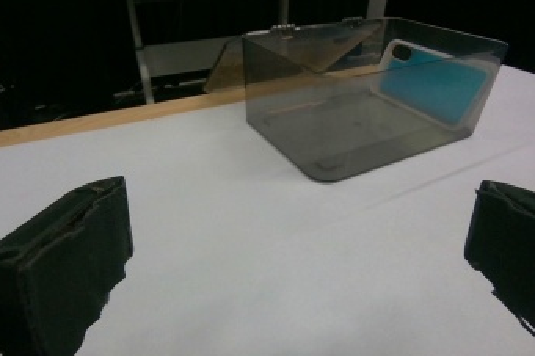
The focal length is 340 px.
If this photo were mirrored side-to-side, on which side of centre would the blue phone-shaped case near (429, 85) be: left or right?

left

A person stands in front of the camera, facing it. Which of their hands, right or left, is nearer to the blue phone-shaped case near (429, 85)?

left

